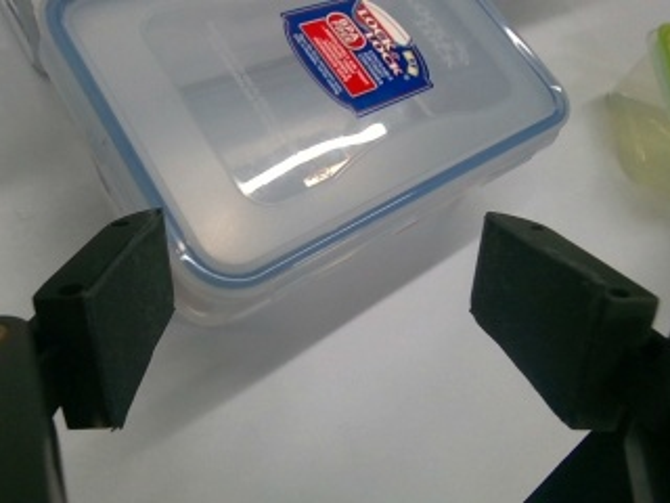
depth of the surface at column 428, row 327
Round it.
22 cm
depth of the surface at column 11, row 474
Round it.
4 cm
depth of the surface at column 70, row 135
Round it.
19 cm
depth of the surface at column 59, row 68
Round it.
13 cm
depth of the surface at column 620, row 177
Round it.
33 cm
